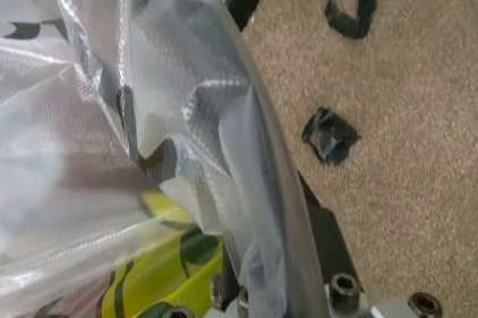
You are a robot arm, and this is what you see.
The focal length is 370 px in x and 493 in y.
<question>Please work out how wide the small black scrap seen at (327, 132) is.
a: 5.7 centimetres
b: 2.8 centimetres
c: 1.4 centimetres
d: 11.7 centimetres</question>
<answer>a</answer>
<question>i need the depth for the small black scrap seen at (327, 132)
a: 30.4 centimetres
b: 44.0 centimetres
c: 21.0 centimetres
d: 14.6 centimetres</question>
<answer>b</answer>
